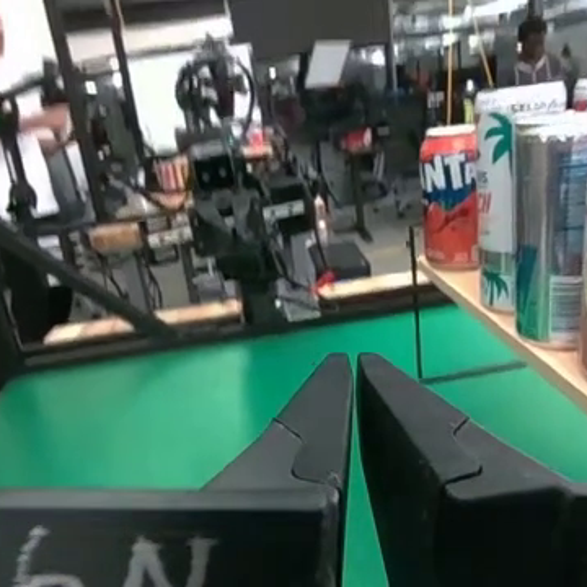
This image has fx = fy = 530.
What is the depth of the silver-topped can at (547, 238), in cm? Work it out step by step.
Actual size ≈ 13.0 cm
Endpoints: (529, 342), (567, 123)
Size in the image = √((567 − 529)² + (342 − 123)²) = 222 px
Distance from the camera = focal length × actual size ÷ size in the image = 530 × 13.0 ÷ 222 = 31.0 cm
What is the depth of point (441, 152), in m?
0.455
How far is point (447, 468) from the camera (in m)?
0.062
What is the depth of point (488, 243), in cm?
37.0
